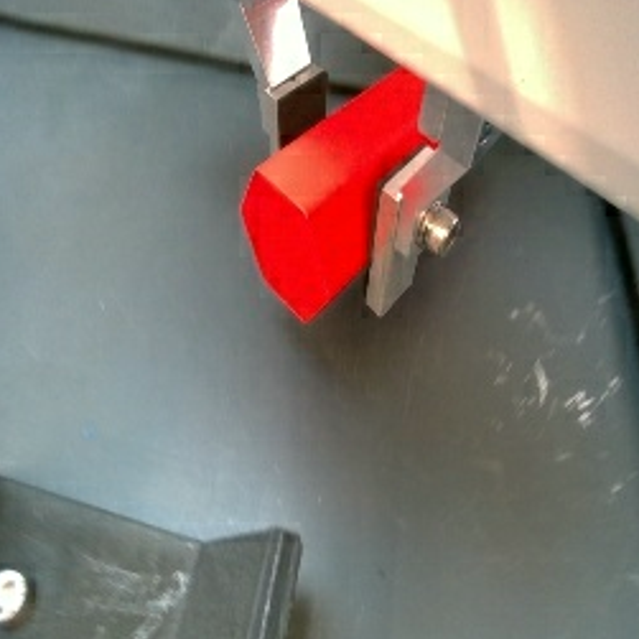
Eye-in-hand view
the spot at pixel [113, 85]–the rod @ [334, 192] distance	0.203 m.
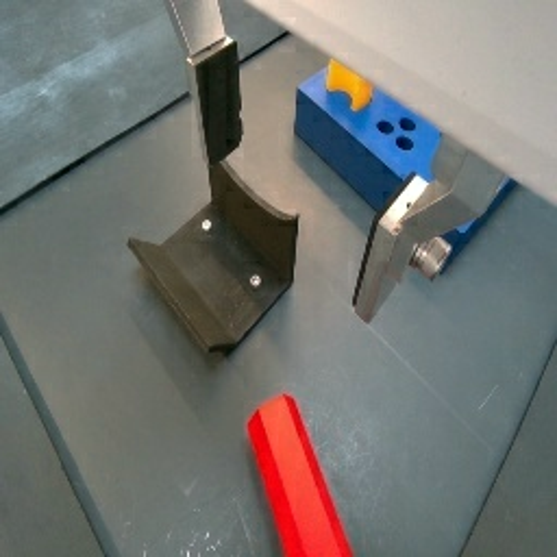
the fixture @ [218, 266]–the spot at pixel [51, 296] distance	0.166 m.
